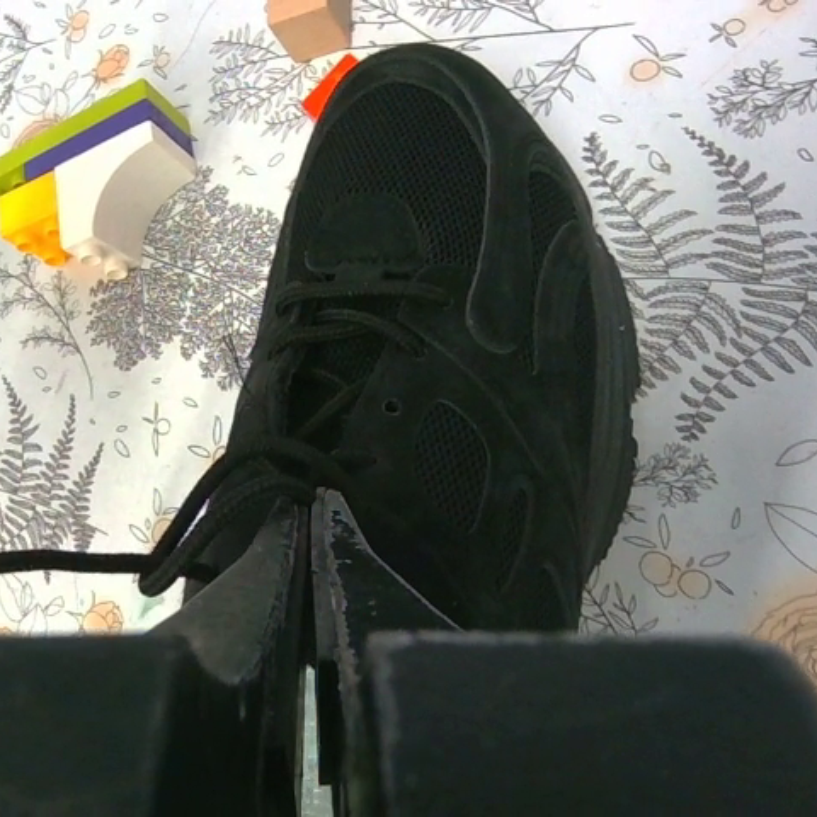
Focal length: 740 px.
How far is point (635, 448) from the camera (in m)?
0.215
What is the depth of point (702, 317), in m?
0.219
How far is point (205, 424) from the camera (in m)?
0.283
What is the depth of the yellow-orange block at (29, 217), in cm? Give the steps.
Actual span ≈ 3.0 cm
Edges: (24, 184), (35, 256)
Span in pixels = √((35 - 24)² + (256 - 184)²) = 73 px
Depth = focal length × actual span / span in pixels = 740 × 3.0 / 73 = 30.4 cm
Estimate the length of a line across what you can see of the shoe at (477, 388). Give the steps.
Actual span ≈ 10.9 cm
Edges: (264, 308), (634, 447)
Span in pixels = √((634 - 264)² + (447 - 308)²) = 395 px
